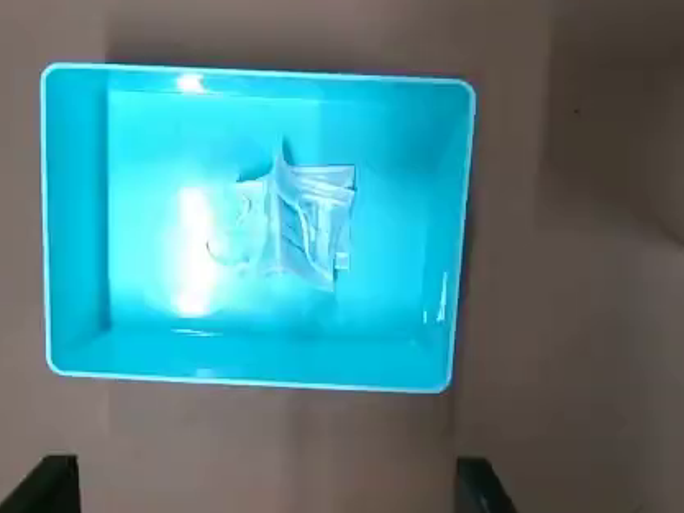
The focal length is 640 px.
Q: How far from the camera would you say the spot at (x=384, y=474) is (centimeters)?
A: 62.1
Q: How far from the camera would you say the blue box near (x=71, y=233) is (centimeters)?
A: 50.8
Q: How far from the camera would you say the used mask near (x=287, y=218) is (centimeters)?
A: 55.4
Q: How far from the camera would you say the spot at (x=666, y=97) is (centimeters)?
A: 57.8
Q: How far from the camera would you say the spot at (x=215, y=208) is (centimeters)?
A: 57.5
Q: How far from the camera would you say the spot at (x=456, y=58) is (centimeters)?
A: 56.3
